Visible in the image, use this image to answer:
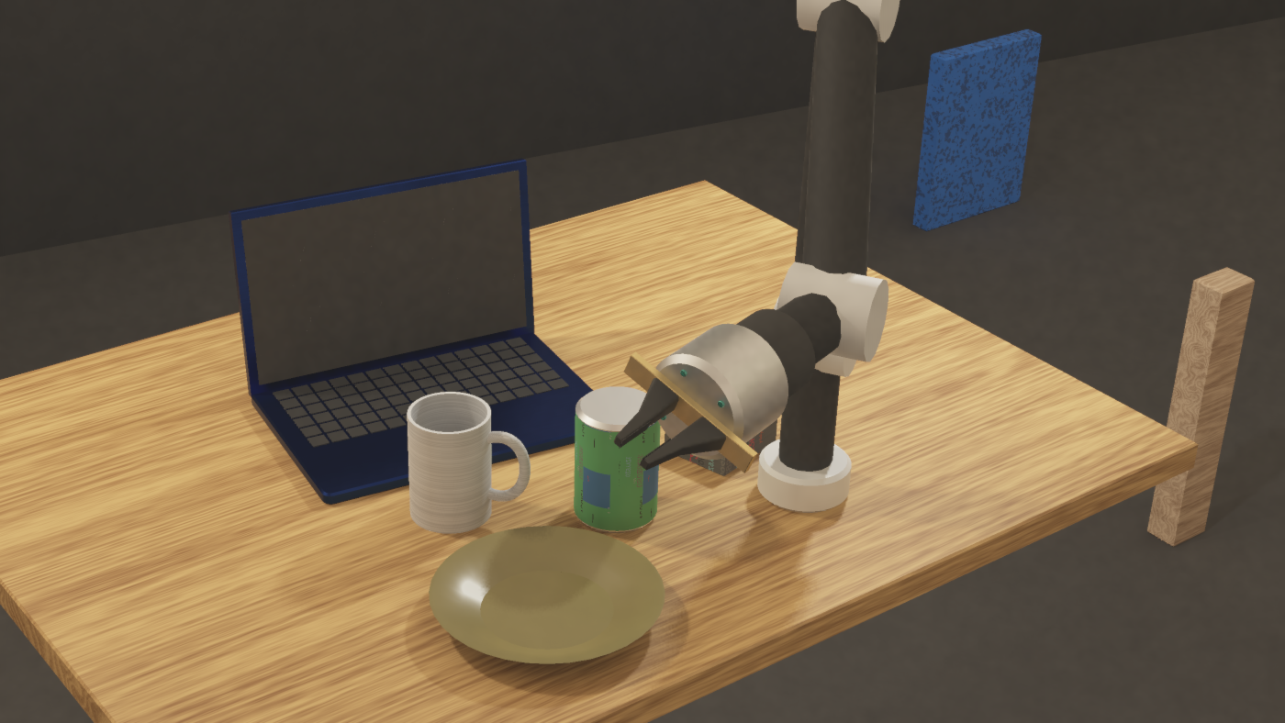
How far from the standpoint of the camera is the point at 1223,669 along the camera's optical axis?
293.3 cm

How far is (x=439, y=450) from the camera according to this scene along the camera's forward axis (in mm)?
1672

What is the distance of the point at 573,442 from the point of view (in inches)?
72.73

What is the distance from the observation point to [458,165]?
4.46 metres

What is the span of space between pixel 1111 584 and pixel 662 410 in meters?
1.96

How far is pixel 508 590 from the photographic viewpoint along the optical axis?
1.63 meters

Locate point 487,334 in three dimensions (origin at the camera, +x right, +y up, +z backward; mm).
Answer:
(-156, 27, -1992)

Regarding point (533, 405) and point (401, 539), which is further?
point (533, 405)

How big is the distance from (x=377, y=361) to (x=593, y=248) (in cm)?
37.2

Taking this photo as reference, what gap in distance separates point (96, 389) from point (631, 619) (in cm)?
63.8

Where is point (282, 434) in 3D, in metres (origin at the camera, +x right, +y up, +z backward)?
(-0.334, -0.068, -1.826)

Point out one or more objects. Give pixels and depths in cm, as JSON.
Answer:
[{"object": "plate", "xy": [546, 595], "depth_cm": 163.0}, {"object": "laptop", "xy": [395, 321], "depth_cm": 193.6}]

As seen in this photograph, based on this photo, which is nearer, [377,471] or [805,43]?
[377,471]

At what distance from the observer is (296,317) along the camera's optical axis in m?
1.88

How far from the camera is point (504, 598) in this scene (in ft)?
5.33

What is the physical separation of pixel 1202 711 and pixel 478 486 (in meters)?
1.54

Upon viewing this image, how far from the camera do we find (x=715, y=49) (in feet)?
15.35

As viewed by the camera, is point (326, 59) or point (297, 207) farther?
point (326, 59)
